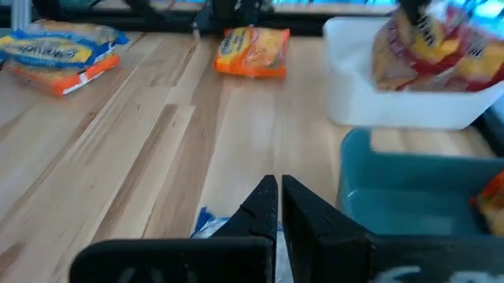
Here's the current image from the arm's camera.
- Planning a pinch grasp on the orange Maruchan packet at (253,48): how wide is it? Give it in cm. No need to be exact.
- 10cm
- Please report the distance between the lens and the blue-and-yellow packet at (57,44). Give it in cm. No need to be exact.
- 36cm
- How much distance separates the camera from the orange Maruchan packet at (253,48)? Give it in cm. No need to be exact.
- 39cm
